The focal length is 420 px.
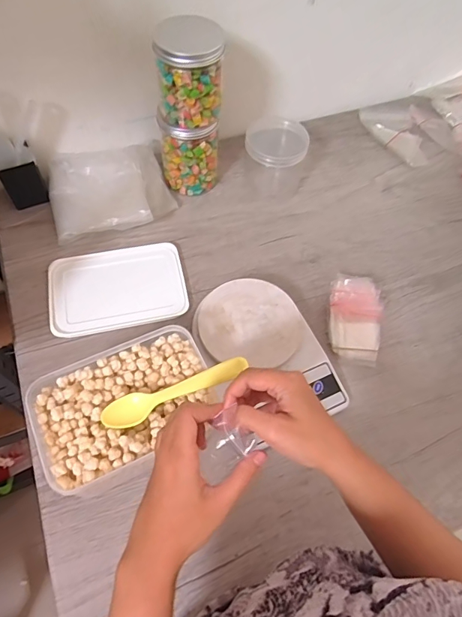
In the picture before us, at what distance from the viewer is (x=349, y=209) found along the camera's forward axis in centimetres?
70.2

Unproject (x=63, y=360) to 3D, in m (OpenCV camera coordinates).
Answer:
(-0.221, 0.069, 0.551)

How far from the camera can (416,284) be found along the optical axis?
2.082 ft

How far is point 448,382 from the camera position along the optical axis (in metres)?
0.547

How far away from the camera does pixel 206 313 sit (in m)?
0.547

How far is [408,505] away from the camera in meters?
0.328

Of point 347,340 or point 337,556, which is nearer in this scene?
point 337,556

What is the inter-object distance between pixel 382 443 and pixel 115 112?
628 mm

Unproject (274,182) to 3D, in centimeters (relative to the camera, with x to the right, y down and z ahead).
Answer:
(7.5, -21.9, 72.4)

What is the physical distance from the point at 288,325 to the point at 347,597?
0.327 metres

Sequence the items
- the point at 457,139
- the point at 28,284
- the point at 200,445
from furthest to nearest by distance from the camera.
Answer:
1. the point at 457,139
2. the point at 28,284
3. the point at 200,445

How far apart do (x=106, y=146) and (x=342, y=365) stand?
521 millimetres

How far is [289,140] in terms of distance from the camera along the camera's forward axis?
2.203 ft

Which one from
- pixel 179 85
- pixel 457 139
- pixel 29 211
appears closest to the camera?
pixel 179 85

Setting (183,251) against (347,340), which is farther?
(183,251)

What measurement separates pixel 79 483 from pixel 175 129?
0.472 metres

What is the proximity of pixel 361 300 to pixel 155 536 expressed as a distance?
392 mm

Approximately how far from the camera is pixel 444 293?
0.625m

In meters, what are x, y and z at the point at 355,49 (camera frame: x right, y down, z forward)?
(0.262, -0.543, 0.875)

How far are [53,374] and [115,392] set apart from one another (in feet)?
0.242

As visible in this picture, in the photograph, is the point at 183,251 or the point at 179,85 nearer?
the point at 179,85

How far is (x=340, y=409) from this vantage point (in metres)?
0.532
